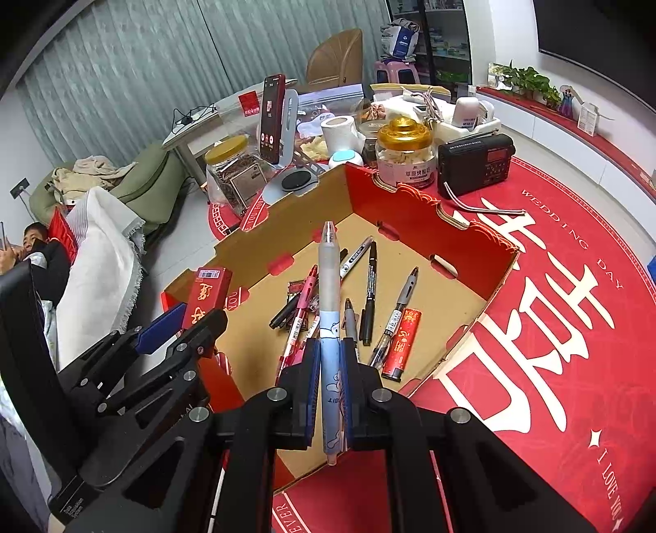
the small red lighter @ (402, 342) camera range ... 23.4 cm.
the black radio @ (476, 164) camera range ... 31.3 cm.
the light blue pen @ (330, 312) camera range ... 12.1 cm.
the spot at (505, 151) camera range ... 30.6 cm.
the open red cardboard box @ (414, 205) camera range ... 25.8 cm.
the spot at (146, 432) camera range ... 7.1 cm.
